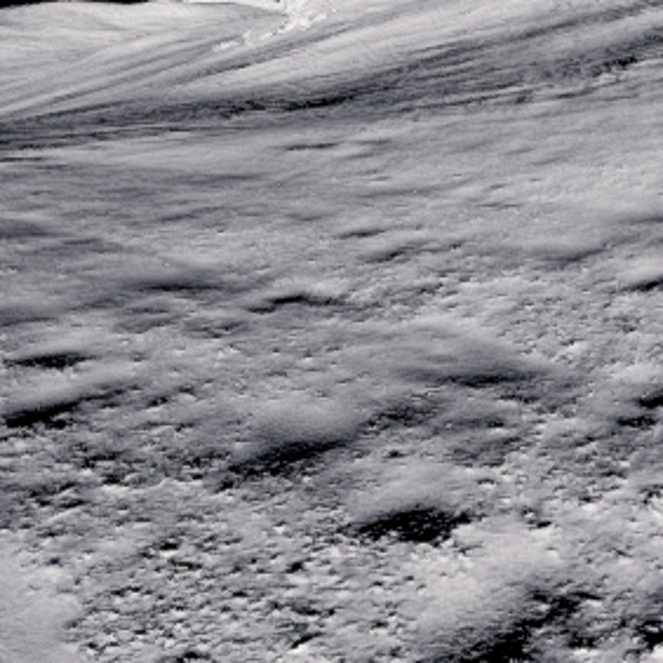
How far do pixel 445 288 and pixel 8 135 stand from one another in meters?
21.0

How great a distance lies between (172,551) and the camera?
4738 millimetres

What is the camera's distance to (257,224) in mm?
10879

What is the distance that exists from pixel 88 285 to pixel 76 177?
747 cm

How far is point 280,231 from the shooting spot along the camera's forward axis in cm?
1047

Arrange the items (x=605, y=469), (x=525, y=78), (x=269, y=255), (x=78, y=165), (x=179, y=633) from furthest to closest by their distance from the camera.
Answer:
(x=525, y=78)
(x=78, y=165)
(x=269, y=255)
(x=605, y=469)
(x=179, y=633)

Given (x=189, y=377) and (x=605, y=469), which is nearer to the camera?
(x=605, y=469)

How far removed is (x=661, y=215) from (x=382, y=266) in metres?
3.58

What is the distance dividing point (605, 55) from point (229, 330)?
1898 centimetres

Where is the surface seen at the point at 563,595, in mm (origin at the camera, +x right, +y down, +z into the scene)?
(1252, 1395, 4040)

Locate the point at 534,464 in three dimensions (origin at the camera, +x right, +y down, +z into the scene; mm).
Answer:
(1394, 886, 5065)

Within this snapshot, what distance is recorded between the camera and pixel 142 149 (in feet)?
62.2

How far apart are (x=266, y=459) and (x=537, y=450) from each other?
74.0 inches

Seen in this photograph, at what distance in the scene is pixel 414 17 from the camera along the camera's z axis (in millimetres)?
45183

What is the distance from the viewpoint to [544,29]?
33.2 meters

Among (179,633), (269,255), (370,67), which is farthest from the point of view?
(370,67)

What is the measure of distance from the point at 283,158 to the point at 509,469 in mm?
11235

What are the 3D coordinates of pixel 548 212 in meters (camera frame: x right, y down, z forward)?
(2.89, -1.58, 9.55)

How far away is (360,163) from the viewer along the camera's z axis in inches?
537

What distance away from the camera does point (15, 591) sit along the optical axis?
4.62 m

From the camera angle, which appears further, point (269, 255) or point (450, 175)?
point (450, 175)

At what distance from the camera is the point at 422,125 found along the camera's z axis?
16133 mm

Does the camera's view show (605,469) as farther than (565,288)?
No
